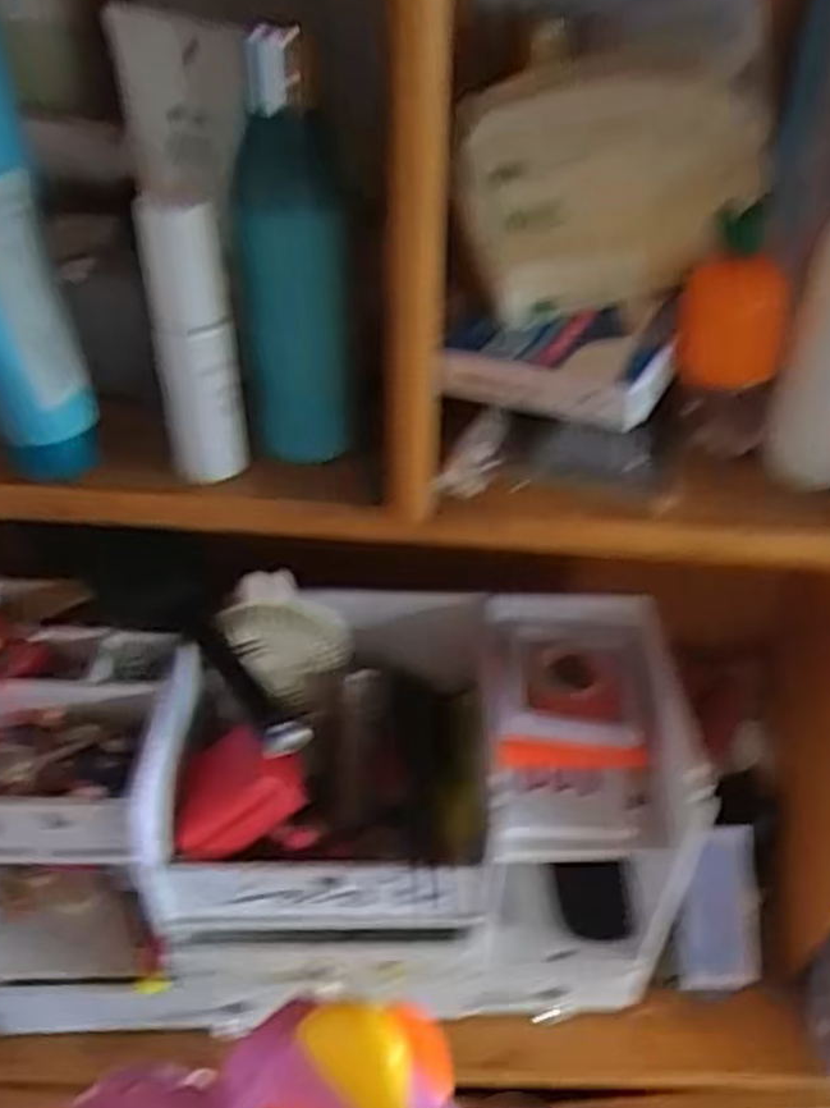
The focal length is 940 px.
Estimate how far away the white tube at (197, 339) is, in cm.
38.7
